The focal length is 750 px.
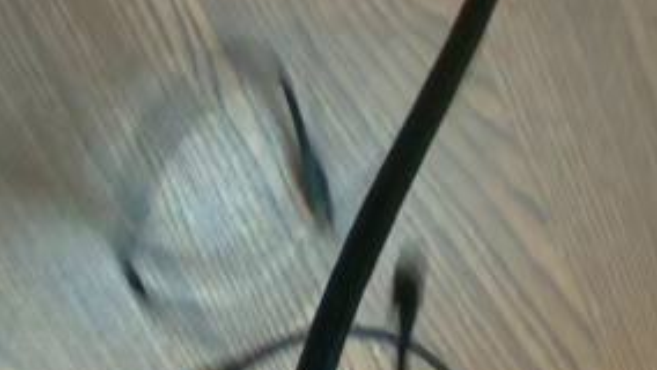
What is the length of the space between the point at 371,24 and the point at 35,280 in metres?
0.207

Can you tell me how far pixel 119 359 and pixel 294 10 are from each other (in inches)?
7.59

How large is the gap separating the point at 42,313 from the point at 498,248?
0.245 meters

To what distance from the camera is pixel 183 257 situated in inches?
14.54

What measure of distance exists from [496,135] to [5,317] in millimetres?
269

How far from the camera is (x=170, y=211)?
36.4 centimetres

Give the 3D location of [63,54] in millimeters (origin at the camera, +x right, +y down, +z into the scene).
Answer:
(-121, -59, 342)

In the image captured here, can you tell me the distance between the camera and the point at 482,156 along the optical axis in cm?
41.5

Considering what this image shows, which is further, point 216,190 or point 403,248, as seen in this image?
point 403,248

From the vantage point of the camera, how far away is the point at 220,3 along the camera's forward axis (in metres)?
0.362

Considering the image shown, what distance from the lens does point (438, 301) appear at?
41.7 centimetres

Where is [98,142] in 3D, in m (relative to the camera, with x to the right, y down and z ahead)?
(-0.108, -0.020, 0.351)

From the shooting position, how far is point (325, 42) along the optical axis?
38.0 cm

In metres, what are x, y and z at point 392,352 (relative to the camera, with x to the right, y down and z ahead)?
(0.034, 0.093, 0.411)

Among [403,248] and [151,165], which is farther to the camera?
[403,248]

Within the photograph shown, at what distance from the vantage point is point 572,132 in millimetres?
432

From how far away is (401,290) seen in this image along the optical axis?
16.10 inches

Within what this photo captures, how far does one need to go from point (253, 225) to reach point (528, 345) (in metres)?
0.181

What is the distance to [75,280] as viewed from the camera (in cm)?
35.3

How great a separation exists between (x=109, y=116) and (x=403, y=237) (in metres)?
0.164
